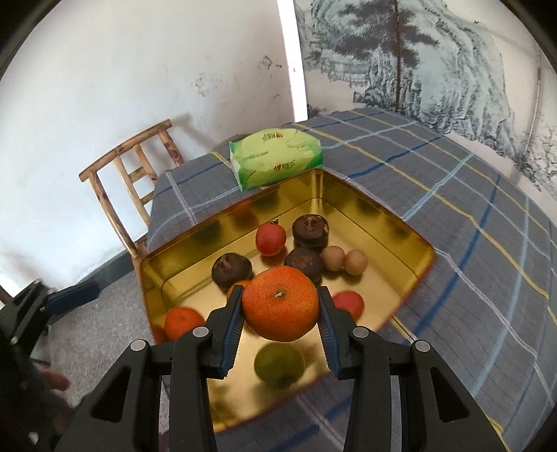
(1) To stretch a string straight from the camera to one object, which needs the shorter string, the round orange near (279, 300) or the green tissue pack?
Solution: the round orange
(2) If you spun the picture half a turn, which of the round orange near (279, 300) or the green tissue pack would sit higher in the frame?
Solution: the round orange
(3) After applying np.flipud to the image, which would appear higher, the round orange near (279, 300) or the green tissue pack?
Solution: the round orange
(4) Which of the round orange near (279, 300) or the green tissue pack could the wrist camera touch with a shorter straight move?
Solution: the round orange
